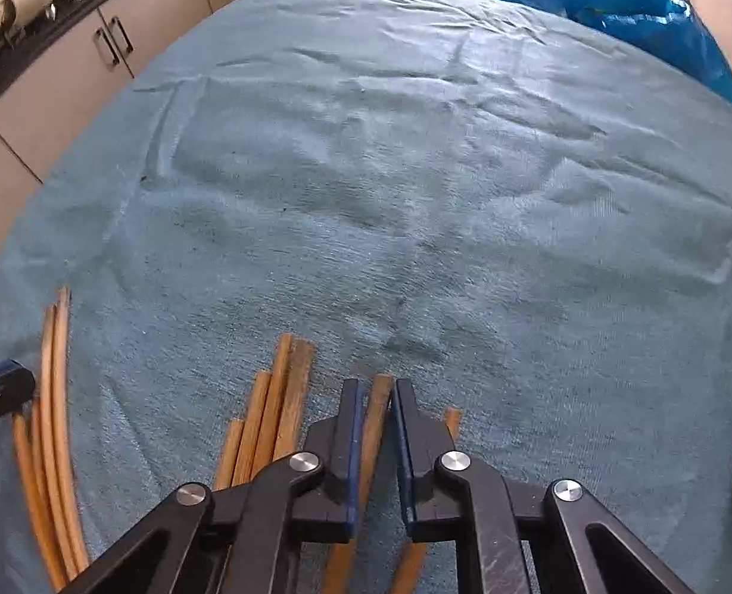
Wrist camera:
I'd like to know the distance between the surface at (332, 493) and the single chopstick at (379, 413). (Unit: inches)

2.1

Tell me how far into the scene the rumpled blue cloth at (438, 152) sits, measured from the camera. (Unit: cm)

17.2

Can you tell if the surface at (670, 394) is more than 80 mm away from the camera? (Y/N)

Y

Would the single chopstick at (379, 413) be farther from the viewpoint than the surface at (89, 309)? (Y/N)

N

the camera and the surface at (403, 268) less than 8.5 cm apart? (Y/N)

N

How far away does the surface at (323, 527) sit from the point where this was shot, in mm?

67

